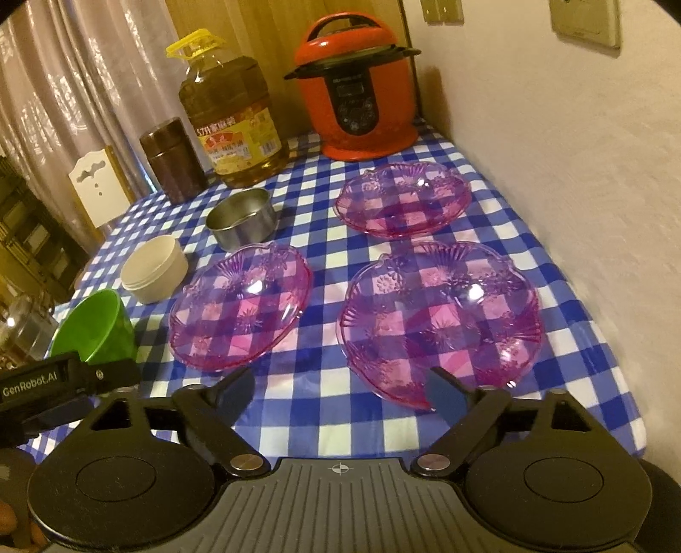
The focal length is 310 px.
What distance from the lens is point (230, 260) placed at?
0.420m

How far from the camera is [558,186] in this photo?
27.0 centimetres

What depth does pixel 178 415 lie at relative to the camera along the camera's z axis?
3.02 inches

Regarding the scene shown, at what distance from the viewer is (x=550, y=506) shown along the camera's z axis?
0.038 m

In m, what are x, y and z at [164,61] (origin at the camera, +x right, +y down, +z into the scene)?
(-0.882, -1.170, 1.092)

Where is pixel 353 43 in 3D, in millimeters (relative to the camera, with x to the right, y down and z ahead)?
(22, -420, 411)

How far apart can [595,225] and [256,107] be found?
22.71 inches

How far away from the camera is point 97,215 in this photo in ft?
4.379

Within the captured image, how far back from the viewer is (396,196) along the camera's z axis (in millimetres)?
453

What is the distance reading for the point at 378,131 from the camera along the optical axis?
0.514 metres

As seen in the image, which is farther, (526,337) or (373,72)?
(373,72)

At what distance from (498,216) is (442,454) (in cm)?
39.5

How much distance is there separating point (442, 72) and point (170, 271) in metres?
0.590

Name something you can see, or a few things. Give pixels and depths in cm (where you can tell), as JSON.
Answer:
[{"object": "steel bowl", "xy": [243, 219]}, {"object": "cream bowl", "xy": [155, 268]}, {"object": "large oil bottle", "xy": [232, 117], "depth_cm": 50.2}, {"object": "green bowl", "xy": [96, 326], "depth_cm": 37.3}, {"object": "white chair", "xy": [100, 185], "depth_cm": 122.8}, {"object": "wall", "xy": [575, 170], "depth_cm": 23.1}]

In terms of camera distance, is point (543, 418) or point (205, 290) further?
point (205, 290)

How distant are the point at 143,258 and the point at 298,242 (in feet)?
0.937

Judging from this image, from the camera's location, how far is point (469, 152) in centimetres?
49.2

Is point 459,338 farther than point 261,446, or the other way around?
point 459,338
